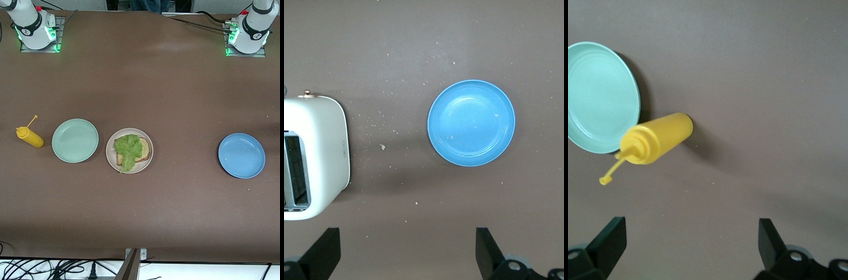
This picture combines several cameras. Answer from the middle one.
Q1. From the wrist camera's point of view, how high or low is the blue plate at (471, 122) relative to the gripper's aim?
(A) down 8.1 cm (B) up 8.1 cm
A1. (B)

Q2. Q: lateral offset of the white toaster at (321, 148) from the end effector's fingertips.
(A) right 17.1 cm (B) left 17.1 cm
A2. (B)

Q3. right of the claw: the blue plate at (471, 122)?
(A) Yes (B) No
A3. (A)

